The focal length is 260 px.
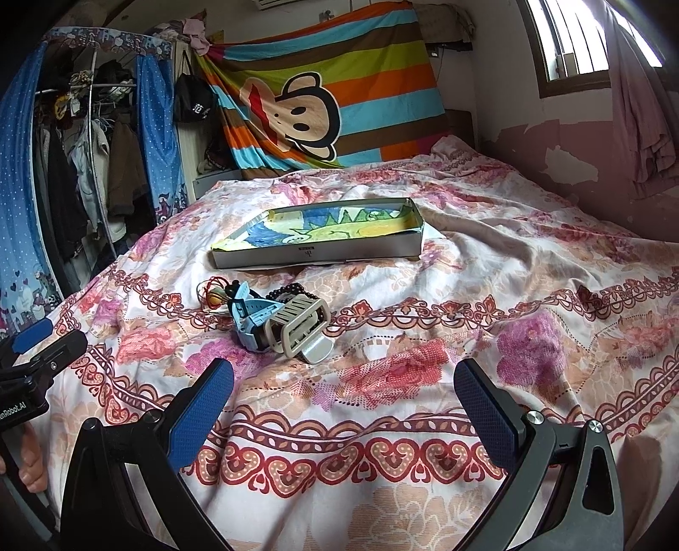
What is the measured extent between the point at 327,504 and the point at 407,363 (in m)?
0.12

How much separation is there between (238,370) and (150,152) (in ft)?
4.44

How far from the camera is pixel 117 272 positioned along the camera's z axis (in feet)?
1.29

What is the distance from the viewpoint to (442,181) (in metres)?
1.00

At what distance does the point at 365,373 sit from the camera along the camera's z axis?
0.599 ft

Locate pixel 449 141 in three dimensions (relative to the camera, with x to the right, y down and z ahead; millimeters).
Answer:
(679, -913, 1357)

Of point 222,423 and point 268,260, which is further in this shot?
point 268,260

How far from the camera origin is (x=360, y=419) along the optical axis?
15.9 centimetres

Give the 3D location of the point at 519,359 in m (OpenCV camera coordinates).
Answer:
(0.144, 0.059, 0.168)

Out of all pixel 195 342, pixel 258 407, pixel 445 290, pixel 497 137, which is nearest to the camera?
pixel 258 407

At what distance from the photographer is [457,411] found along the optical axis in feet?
0.47

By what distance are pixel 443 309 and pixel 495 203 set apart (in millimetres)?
622

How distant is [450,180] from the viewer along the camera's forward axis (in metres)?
1.05

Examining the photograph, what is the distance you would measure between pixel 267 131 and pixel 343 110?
0.52m

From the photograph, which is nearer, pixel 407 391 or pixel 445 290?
pixel 407 391

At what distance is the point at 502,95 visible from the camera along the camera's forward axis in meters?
1.03

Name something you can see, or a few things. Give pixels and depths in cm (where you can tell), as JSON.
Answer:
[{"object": "shallow grey box", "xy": [316, 254], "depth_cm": 37.8}, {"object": "blue watch", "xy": [251, 318], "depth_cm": 23.1}, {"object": "beige watch", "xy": [299, 329], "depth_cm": 23.3}, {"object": "black bead bracelet", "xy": [293, 292]}, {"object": "red cord", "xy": [214, 290]}]

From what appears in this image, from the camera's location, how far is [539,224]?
1.362 ft
